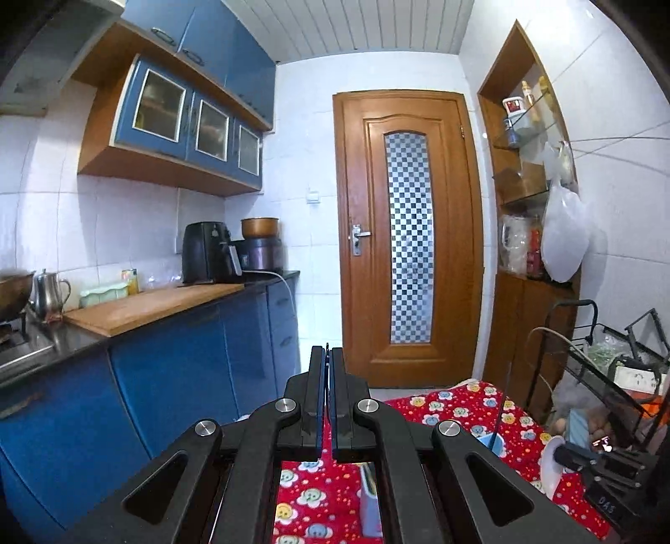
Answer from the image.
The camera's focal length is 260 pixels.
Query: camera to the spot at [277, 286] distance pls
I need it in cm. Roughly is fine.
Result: It's 134 cm away.
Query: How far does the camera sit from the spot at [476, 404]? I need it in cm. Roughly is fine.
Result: I'd say 48 cm.
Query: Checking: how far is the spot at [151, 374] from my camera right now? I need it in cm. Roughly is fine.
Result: Around 52 cm.
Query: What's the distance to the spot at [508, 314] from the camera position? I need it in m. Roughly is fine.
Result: About 1.05 m.
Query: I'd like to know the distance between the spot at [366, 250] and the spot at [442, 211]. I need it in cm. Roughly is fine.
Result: Around 51 cm, point to point.
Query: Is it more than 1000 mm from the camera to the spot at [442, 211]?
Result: Yes.
